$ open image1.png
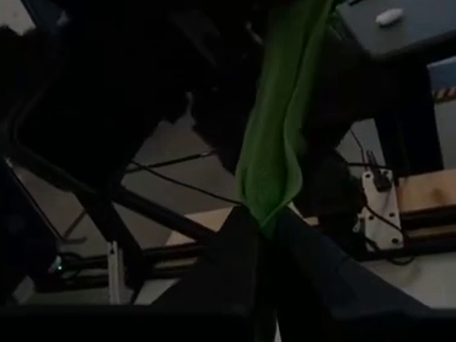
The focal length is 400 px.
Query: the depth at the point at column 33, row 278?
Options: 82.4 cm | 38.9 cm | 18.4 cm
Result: 82.4 cm
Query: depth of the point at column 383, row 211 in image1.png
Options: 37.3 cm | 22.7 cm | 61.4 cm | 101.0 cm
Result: 61.4 cm
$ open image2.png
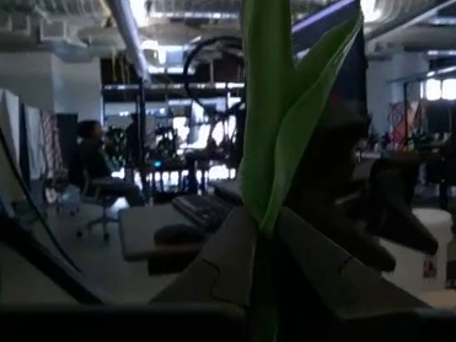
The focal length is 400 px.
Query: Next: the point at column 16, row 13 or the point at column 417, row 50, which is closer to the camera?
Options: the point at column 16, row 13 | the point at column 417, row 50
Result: the point at column 16, row 13
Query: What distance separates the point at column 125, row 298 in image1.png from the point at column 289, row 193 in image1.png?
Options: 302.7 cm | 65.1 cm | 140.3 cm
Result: 65.1 cm
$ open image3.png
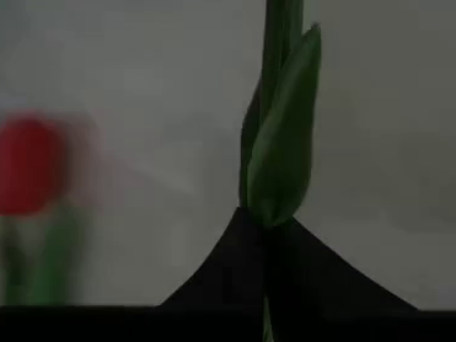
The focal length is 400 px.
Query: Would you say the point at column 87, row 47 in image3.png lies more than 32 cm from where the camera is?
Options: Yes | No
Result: No
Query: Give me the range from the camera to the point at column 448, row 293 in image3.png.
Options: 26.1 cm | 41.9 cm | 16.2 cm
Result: 16.2 cm
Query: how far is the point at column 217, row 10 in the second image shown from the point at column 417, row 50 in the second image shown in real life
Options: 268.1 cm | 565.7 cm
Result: 268.1 cm
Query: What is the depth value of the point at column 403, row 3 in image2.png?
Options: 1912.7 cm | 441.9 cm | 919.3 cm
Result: 441.9 cm
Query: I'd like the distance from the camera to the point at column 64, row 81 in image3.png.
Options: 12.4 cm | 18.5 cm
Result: 18.5 cm
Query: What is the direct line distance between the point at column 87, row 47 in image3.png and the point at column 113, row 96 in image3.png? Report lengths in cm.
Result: 2.6 cm
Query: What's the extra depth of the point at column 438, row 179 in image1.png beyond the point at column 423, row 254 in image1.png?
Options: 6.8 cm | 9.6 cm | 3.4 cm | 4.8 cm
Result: 9.6 cm
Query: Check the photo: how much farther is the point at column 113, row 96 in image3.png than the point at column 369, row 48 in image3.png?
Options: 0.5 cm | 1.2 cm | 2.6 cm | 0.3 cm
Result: 2.6 cm
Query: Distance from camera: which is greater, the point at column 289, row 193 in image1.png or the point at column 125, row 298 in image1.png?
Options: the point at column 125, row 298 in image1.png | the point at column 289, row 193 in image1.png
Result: the point at column 125, row 298 in image1.png
